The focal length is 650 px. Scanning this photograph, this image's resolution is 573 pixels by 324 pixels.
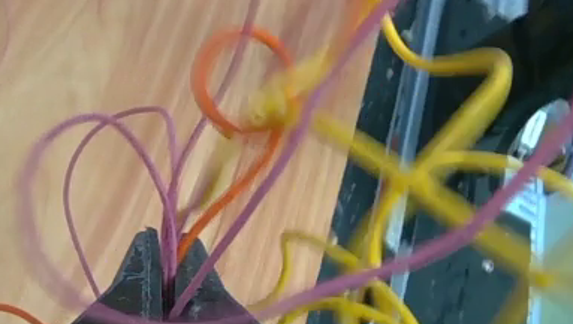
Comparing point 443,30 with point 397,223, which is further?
point 443,30

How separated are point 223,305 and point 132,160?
0.253m

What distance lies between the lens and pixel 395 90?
483 mm

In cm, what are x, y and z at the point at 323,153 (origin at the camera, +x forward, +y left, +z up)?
(42.1, -2.2, 0.5)

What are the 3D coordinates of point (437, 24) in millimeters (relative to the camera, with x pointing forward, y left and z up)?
(538, -115, 108)

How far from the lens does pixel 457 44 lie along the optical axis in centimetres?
52.3

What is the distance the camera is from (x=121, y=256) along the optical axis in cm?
31.7

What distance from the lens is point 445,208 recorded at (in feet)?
1.484

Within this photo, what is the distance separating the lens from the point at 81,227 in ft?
1.018

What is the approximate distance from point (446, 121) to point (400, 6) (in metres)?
0.106

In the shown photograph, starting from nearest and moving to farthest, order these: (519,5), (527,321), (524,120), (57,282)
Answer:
(57,282)
(527,321)
(524,120)
(519,5)

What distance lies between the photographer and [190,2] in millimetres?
407

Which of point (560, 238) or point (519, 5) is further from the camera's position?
point (519, 5)

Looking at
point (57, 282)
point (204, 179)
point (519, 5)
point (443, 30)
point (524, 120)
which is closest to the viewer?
point (57, 282)

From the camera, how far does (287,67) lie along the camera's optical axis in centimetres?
43.0

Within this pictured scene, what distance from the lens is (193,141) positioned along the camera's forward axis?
363mm

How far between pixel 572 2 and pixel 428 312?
197mm

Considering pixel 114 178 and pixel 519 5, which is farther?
pixel 519 5

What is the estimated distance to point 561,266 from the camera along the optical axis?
1.628ft

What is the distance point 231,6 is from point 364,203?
15.4 centimetres

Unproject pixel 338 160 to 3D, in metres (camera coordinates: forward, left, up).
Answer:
(0.425, -0.031, 0.001)

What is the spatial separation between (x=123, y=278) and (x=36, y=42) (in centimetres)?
26.3

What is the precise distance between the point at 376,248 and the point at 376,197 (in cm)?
3.8
